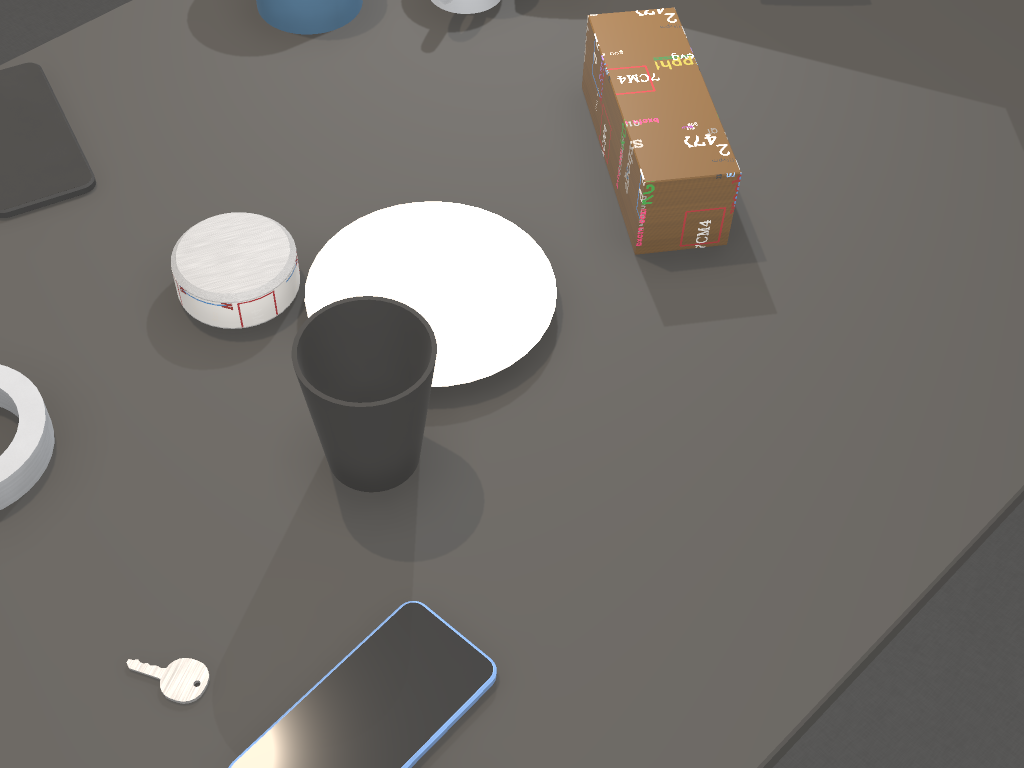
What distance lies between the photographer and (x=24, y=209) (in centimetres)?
100.0

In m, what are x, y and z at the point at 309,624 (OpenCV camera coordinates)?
(-0.118, 0.140, 0.799)

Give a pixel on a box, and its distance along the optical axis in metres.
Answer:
(659, 131), 0.970 metres

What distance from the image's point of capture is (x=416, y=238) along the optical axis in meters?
0.99

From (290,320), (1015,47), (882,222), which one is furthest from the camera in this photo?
(1015,47)

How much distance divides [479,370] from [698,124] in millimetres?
245

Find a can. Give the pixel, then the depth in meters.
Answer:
(236, 270), 0.926 meters

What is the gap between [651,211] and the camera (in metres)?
0.96

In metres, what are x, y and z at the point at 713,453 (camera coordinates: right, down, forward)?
(0.130, 0.045, 0.884)

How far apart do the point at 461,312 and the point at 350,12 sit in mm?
344

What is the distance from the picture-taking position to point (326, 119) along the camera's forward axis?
3.533 ft

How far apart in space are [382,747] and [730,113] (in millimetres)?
593

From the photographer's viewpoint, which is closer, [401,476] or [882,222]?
[401,476]

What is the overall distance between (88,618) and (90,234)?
1.041 feet

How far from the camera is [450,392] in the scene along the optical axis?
0.91 m

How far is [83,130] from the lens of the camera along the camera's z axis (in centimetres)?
106.2

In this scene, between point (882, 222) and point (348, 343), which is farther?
point (882, 222)

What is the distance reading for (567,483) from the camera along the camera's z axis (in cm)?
86.6

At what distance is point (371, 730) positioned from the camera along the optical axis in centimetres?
75.1
